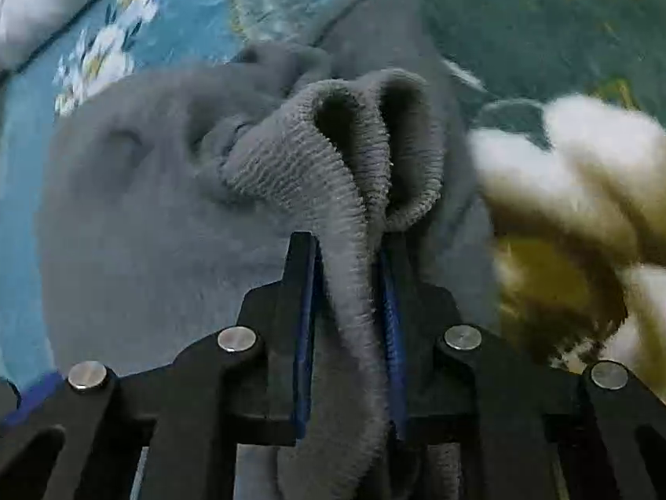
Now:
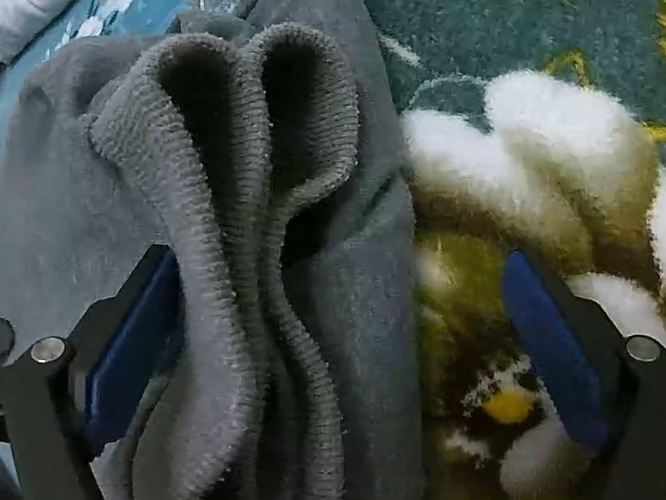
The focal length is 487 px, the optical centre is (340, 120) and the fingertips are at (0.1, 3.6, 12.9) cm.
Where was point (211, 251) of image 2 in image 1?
[361, 273]
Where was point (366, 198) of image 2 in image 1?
[453, 215]
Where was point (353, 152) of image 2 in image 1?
[440, 175]
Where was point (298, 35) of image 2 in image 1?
[403, 80]
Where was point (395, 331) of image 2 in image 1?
[487, 330]
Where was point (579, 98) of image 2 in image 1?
[626, 121]
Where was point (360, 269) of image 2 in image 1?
[454, 278]
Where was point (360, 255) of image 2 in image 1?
[453, 267]
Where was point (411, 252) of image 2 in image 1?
[491, 259]
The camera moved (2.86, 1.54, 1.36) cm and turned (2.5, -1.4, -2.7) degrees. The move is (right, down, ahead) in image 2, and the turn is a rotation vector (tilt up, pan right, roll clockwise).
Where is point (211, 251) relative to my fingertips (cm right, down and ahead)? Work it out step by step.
Same point in image 1: (361, 273)
Lens distortion: small
Without the rotation = (361, 273) rotated by (-2.5, 1.4, 2.7) degrees = (365, 298)
Shift in x = 365 - 211 = 154 px
Pixels from centre = 365 - 340 = 25 px
Depth = (focal length * move right - pixels from centre * move ahead) / shift = (487 * 2.86 - 25 * 1.36) / 154 = (1392.82 - 34) / 154 = 1358.82 / 154 = 8.8 cm
Right of the camera ~ -2.5 cm
Down from the camera ~ 2.5 cm
Offset = (right, down, depth) - fingertips = (-2.5, 2.5, 8.8) - (0.1, 3.6, 12.9) = (-2.6, -1.1, -4.1) cm
Between the fingers? no
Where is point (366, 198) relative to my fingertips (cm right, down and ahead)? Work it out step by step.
Same point in image 1: (453, 215)
Lens distortion: small
Without the rotation = (453, 215) rotated by (-2.5, 1.4, 2.7) degrees = (462, 243)
Shift in x = 462 - 366 = 96 px
Pixels from centre = 462 - 340 = 122 px
Depth = (focal length * move right - pixels from centre * move ahead) / shift = (487 * 2.86 - 122 * 1.36) / 96 = (1392.82 - 165.92) / 96 = 1226.9 / 96 = 12.8 cm
Right of the camera = (x - centre x) * depth / focal length = (366 - 340) * 12.8 / 487 = 0.7 cm
Down from the camera = (y - centre y) * depth / focal length = (198 - 120) * 12.8 / 487 = 2.1 cm
Offset = (right, down, depth) - fingertips = (0.7, 2.1, 12.8) - (0.1, 3.6, 12.9) = (0.6, -1.5, -0.1) cm
Between the fingers? maybe
